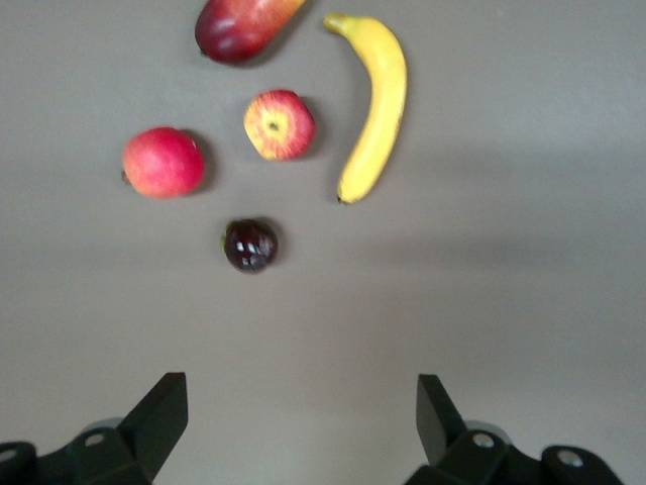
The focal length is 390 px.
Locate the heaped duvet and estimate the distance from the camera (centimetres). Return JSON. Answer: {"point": null, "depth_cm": null}
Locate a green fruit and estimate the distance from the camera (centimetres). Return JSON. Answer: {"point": null, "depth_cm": null}
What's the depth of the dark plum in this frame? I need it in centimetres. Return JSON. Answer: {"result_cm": 42.1}
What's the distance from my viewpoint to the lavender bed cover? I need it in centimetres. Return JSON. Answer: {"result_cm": null}
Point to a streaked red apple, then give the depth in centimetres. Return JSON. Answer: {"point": [278, 124], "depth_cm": 37.5}
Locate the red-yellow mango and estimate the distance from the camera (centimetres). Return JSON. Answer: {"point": [240, 25], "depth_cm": 36.2}
